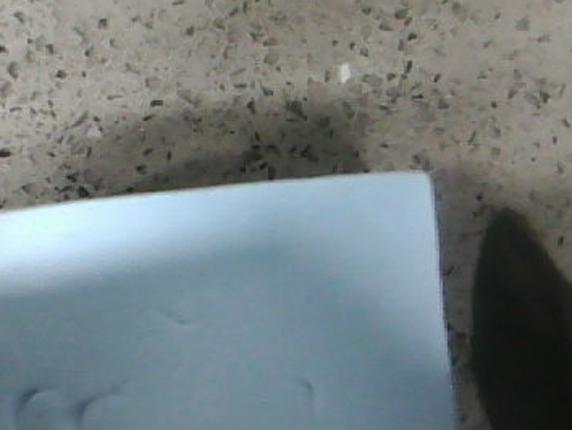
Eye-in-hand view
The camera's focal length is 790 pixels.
When point <70, 173> and point <398, 257> are compared by distance to the camera, the closer is point <398, 257>.
When point <377, 374> and point <315, 84> are compared by distance to the camera, the closer is point <377, 374>.
When point <29, 358> and point <498, 157> are compared by distance to the camera, the closer is point <29, 358>.
Point <12, 86> has a depth from the camera of 0.154 m.
